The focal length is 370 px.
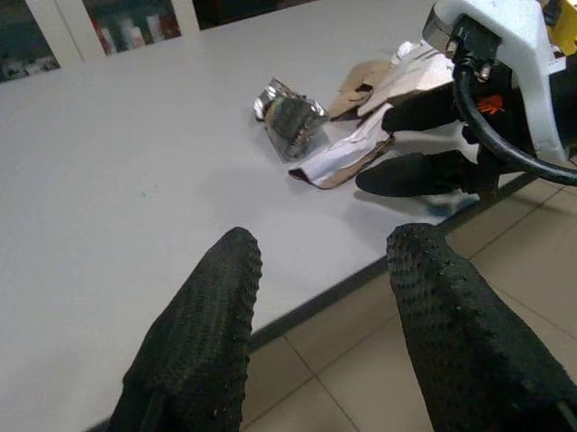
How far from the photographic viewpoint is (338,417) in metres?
0.77

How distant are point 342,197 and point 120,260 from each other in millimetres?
157

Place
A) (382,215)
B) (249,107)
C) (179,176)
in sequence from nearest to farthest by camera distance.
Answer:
(382,215) → (179,176) → (249,107)

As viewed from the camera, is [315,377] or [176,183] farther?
[315,377]

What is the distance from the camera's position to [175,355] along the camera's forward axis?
0.06m

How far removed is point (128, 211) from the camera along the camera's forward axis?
0.923 feet

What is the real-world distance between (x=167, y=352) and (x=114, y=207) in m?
0.26

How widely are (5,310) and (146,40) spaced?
41.16 inches

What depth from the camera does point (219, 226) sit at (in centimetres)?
25.6

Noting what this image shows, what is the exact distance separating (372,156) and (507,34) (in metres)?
0.14

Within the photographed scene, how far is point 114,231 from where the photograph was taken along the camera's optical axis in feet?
0.87

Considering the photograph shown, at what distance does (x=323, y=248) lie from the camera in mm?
227

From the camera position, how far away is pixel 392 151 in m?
0.30

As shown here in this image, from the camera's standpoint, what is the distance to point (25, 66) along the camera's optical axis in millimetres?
943

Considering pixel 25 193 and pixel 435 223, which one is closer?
pixel 435 223

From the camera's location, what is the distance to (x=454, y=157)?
21.5 centimetres

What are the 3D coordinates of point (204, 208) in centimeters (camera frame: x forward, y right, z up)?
(27.4, -6.6, 0.4)

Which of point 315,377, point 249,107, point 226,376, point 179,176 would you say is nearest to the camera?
point 226,376

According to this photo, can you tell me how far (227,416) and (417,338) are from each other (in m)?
0.04

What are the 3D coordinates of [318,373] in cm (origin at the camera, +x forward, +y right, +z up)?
(83.2, 5.8, -36.6)

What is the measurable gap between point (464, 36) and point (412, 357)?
133 mm

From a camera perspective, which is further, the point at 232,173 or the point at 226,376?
the point at 232,173

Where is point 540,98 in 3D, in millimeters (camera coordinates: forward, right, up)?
(162, 110, 51)
